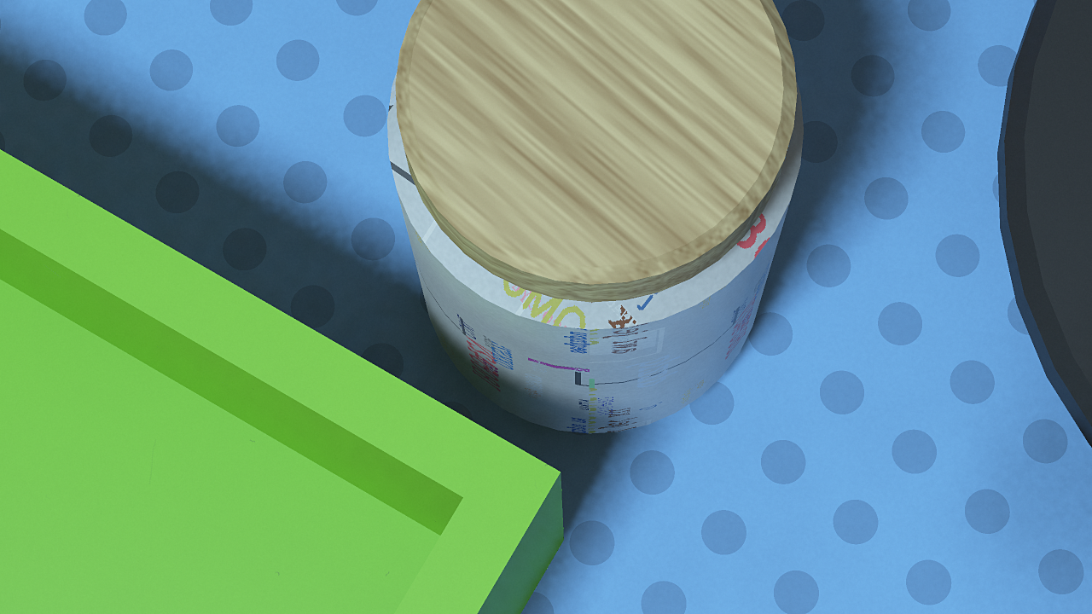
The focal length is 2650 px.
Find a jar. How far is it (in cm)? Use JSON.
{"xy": [594, 194], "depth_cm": 35.9}
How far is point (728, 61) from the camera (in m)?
0.362
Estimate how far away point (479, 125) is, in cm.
36.1
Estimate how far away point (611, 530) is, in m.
0.461
